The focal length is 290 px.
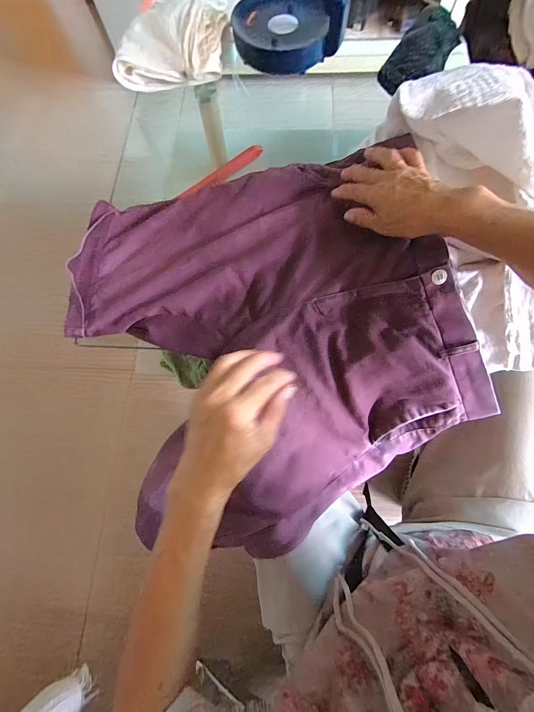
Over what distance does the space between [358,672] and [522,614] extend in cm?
13.2

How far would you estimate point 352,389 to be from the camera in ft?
1.27

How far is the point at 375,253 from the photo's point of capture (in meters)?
0.38

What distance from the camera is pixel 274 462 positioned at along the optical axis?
1.193 feet

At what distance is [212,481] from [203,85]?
2.338 ft

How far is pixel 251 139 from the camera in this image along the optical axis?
0.78m

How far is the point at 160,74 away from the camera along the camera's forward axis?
0.54 metres

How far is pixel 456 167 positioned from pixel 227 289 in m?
0.36

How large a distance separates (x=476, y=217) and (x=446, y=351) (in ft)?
0.49

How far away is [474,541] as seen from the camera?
371 millimetres

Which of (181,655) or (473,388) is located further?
(473,388)

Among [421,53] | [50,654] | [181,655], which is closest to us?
[181,655]

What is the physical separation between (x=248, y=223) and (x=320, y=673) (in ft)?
1.67

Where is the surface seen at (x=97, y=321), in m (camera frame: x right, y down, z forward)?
(-0.222, -0.045, 0.379)

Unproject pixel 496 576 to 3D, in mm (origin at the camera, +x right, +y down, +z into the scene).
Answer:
(182, 175, 229)

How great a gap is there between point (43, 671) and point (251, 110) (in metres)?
1.63

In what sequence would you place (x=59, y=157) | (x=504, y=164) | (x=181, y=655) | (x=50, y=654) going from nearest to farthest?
(x=181, y=655), (x=504, y=164), (x=50, y=654), (x=59, y=157)

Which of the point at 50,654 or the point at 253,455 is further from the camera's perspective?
the point at 50,654

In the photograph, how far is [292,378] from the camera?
29.3 centimetres

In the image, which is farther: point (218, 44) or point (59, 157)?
point (59, 157)

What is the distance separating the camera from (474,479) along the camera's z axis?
45.0cm

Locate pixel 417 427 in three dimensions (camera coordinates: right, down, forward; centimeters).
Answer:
(22.1, 10.5, 42.6)

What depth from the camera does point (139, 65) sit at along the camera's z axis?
0.53 m
